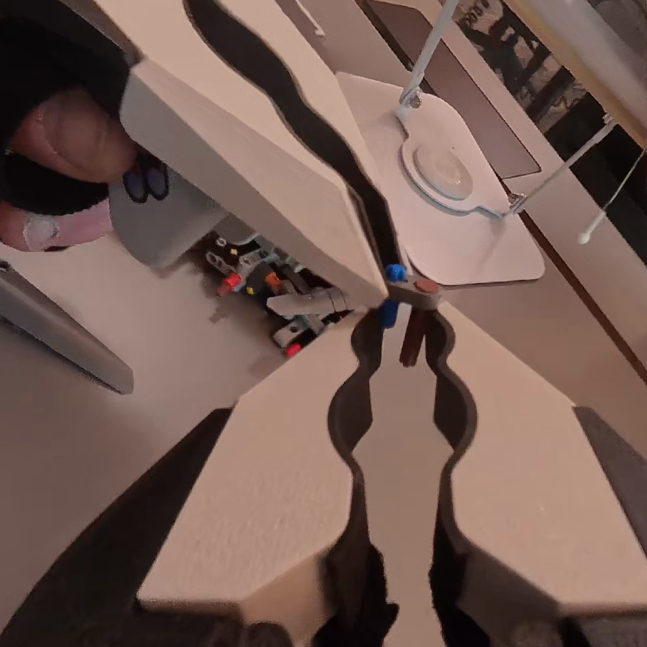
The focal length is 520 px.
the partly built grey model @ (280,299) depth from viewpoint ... 27.9 cm
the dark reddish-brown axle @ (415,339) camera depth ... 13.7 cm
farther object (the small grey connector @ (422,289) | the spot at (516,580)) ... The small grey connector @ (422,289)
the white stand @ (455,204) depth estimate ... 45.1 cm
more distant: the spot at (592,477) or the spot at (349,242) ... The spot at (349,242)
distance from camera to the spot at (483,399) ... 9.2 cm
